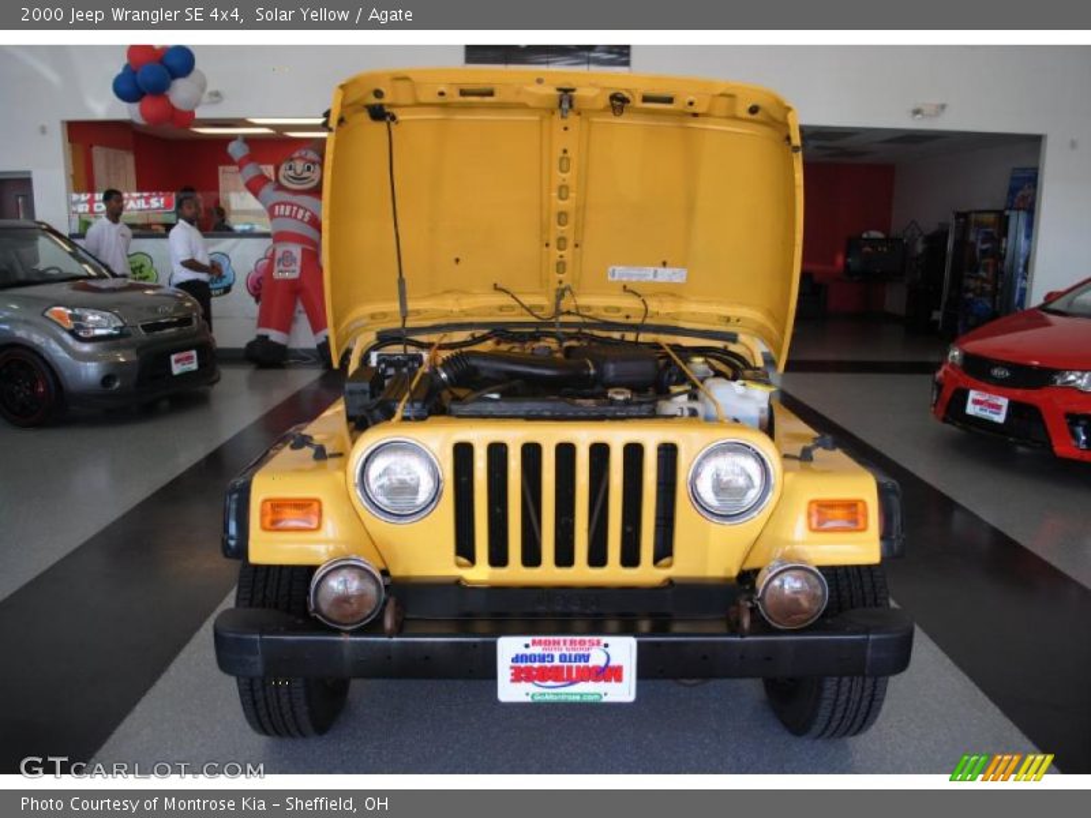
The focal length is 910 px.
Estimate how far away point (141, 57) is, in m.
9.016
